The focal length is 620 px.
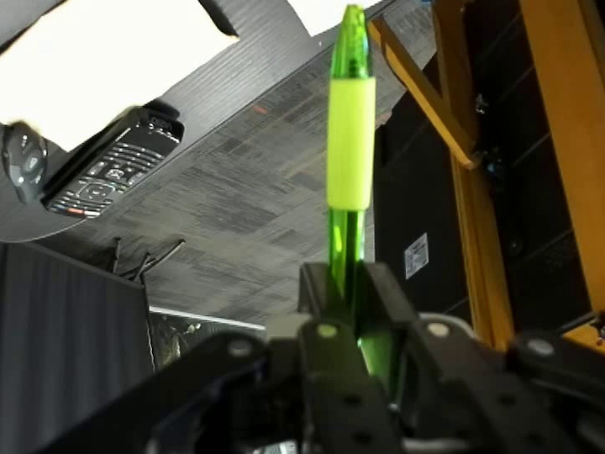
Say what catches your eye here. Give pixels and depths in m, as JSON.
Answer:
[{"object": "pen", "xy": [351, 143], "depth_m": 0.157}]

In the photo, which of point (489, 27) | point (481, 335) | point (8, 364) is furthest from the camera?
point (8, 364)

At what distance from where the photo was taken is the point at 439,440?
10.3 centimetres

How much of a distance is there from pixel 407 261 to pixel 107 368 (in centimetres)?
152.0

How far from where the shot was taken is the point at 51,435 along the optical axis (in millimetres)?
2110

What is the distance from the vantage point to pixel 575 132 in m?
0.976

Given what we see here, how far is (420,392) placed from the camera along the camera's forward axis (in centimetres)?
12.5

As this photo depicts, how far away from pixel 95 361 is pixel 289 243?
1.144 m

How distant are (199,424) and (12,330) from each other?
236.4cm

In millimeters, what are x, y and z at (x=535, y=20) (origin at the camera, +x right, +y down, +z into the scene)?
(404, -362, 1144)

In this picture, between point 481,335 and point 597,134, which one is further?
point 481,335

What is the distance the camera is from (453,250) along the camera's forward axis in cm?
128.5

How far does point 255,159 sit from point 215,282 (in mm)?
1196

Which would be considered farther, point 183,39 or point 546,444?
point 183,39

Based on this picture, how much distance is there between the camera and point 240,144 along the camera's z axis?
223.0cm

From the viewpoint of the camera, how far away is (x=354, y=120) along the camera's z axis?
15.6 cm

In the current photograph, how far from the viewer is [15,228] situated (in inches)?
22.00

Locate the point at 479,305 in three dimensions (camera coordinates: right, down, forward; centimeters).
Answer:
(29.1, 13.2, 106.8)
